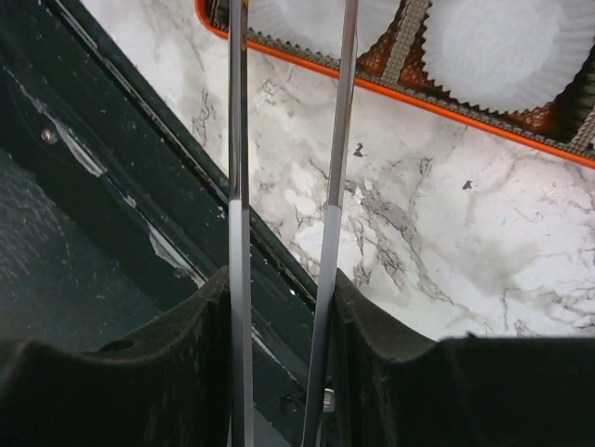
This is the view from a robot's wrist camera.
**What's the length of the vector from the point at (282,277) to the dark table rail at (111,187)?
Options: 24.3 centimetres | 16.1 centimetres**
16.1 centimetres

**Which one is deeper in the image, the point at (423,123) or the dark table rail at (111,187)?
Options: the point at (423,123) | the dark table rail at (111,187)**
the dark table rail at (111,187)

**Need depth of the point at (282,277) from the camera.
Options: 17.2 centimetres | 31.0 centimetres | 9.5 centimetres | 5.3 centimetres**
31.0 centimetres

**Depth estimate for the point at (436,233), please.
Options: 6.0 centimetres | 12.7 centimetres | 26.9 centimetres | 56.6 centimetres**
26.9 centimetres

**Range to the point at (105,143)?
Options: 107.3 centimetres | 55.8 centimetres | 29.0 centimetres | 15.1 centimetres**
29.0 centimetres

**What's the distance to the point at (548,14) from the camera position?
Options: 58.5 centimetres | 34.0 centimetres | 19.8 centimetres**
19.8 centimetres

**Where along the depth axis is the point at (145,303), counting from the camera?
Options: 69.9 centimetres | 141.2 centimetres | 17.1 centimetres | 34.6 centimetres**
34.6 centimetres

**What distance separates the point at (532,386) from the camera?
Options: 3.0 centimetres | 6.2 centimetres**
3.0 centimetres

